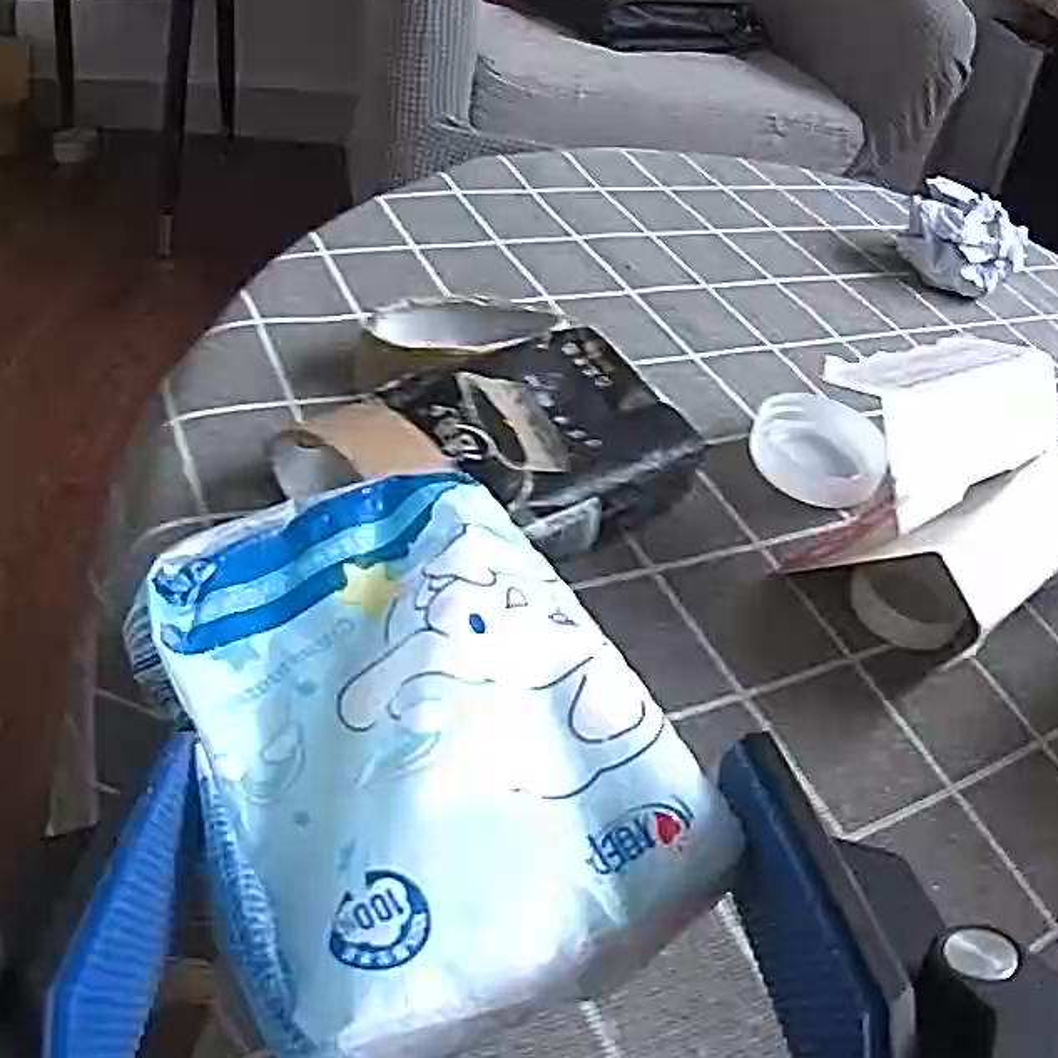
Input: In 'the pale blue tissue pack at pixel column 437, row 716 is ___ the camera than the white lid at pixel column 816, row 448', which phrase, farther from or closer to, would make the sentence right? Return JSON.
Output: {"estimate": "closer to"}
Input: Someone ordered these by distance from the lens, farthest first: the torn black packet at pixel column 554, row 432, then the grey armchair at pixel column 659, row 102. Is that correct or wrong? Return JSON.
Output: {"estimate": "wrong"}
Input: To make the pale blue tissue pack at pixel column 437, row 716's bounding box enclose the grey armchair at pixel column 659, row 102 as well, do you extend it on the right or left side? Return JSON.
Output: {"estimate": "right"}
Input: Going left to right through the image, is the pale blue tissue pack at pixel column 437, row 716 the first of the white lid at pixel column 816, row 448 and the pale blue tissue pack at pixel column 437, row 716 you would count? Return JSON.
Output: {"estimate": "yes"}
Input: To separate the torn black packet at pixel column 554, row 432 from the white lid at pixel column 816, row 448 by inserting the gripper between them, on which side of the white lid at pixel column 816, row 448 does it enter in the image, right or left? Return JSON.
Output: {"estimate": "left"}
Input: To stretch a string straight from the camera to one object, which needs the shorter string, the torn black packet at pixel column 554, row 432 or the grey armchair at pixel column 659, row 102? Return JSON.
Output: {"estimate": "the torn black packet"}
